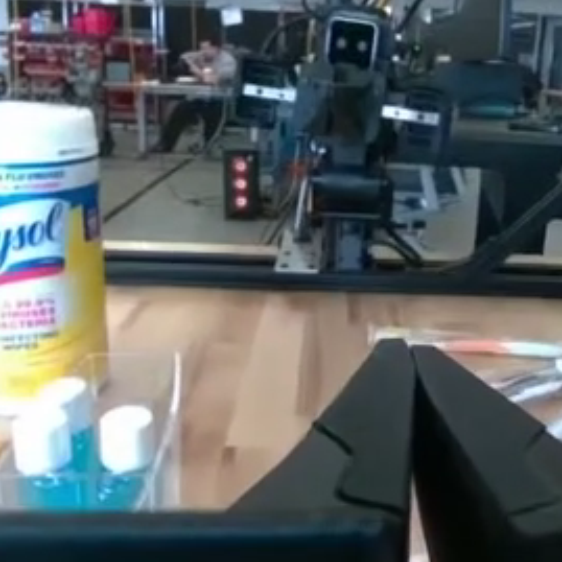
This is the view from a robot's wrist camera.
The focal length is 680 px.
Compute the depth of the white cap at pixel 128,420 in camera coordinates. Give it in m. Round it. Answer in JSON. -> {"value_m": 0.31}
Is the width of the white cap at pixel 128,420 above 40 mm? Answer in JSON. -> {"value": false}
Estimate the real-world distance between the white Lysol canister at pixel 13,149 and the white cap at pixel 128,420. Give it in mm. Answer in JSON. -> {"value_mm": 231}
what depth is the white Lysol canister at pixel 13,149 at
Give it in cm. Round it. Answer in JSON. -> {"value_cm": 44}
